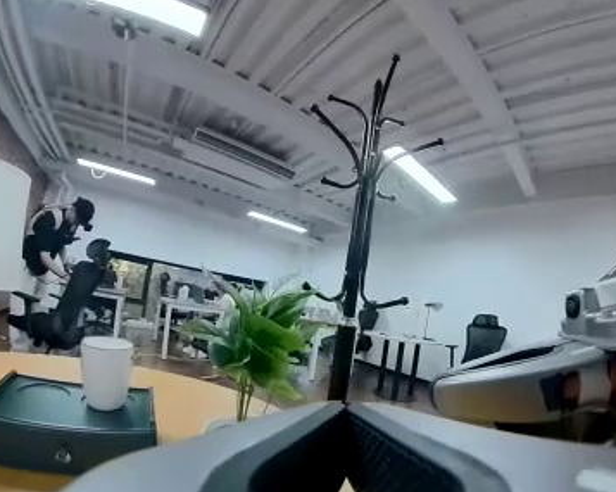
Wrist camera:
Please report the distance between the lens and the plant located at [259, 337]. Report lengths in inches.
The camera is 10.3 inches from the plant located at [259, 337].
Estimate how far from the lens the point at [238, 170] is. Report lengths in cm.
Close to 357.7 centimetres.
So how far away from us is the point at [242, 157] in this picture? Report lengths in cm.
325.4 centimetres.
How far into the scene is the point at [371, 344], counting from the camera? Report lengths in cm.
It's about 436.5 centimetres away.
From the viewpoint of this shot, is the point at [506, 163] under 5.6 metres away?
yes
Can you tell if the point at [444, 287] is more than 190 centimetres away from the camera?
yes
